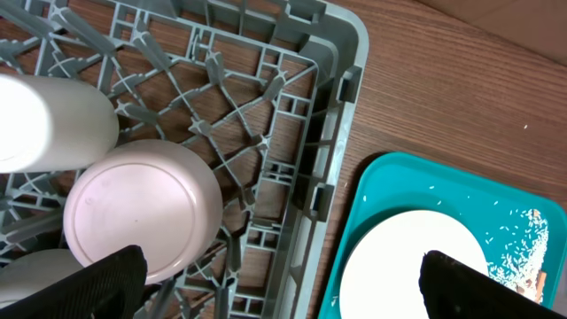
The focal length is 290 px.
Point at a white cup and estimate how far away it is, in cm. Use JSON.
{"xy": [58, 116], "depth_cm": 17.4}
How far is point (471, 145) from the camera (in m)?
0.36
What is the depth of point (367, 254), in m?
0.33
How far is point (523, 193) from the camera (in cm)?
35.8
